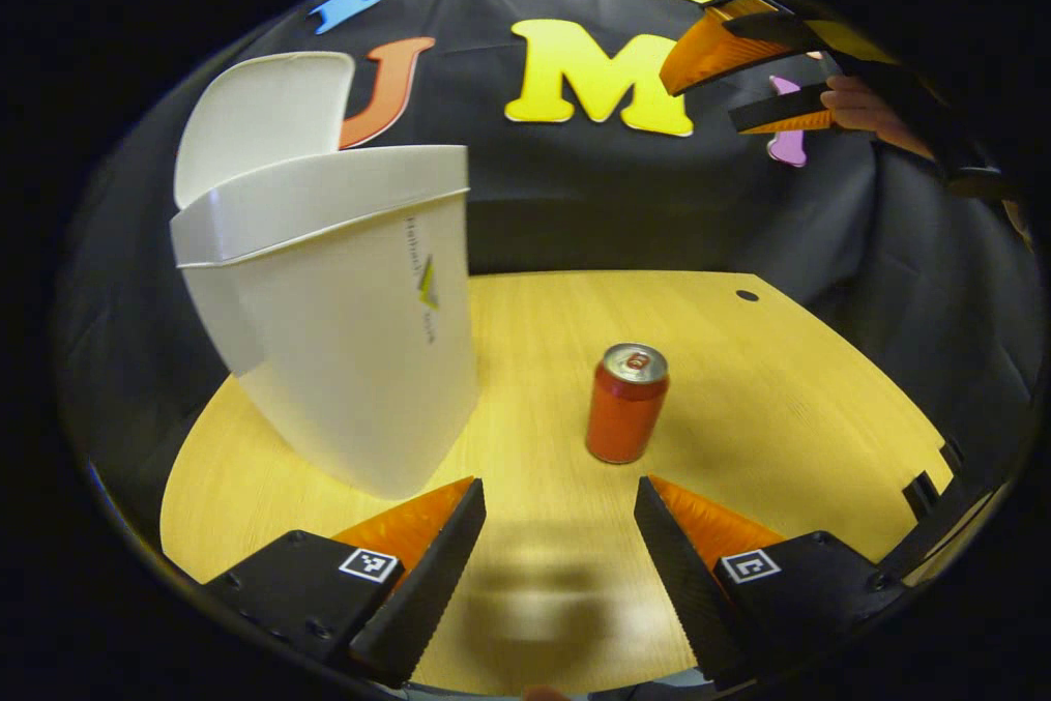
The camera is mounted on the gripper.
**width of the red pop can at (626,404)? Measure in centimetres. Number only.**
5.5

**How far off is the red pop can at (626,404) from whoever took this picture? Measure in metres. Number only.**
0.239

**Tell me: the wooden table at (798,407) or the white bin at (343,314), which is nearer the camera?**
white bin

